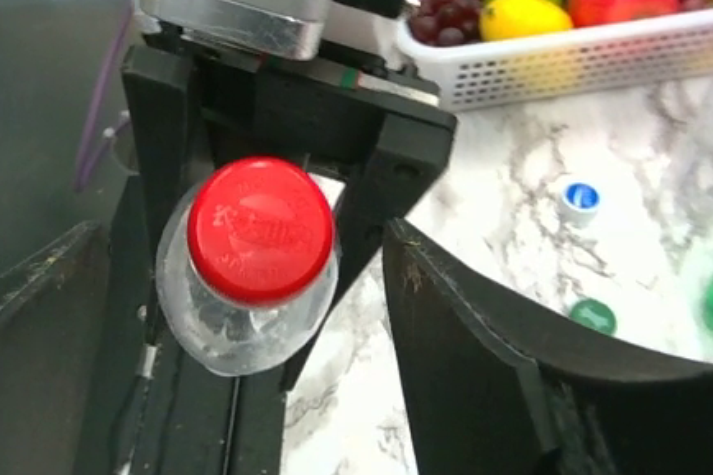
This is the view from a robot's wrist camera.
Does dragging the white basket at (677, 46) leftward take it away from the middle of the image?
Answer: no
Would the white basket at (677, 46) get closer to the centre if the camera's view shifted left?
Answer: no
